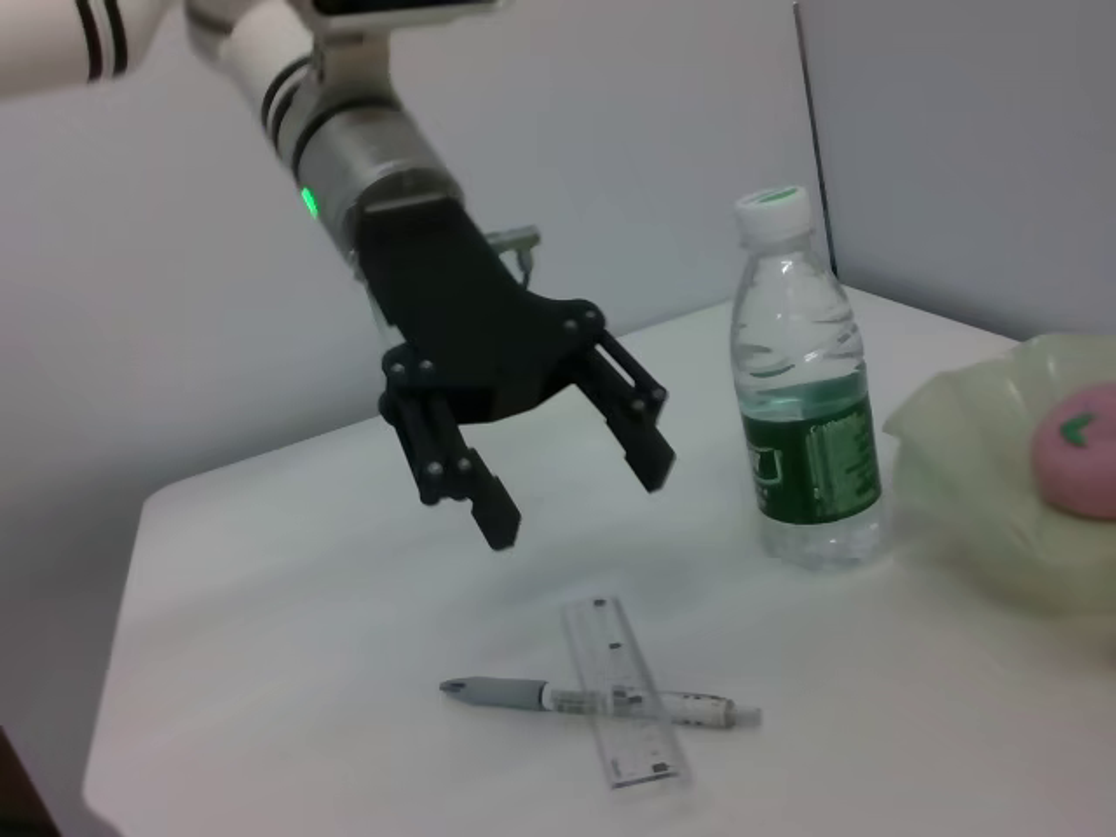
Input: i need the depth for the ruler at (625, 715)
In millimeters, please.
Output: about 444 mm
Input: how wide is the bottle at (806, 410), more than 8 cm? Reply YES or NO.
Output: NO
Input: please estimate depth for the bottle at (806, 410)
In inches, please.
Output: about 18.8 in
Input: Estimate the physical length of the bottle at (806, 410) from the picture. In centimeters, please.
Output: about 18.0 cm
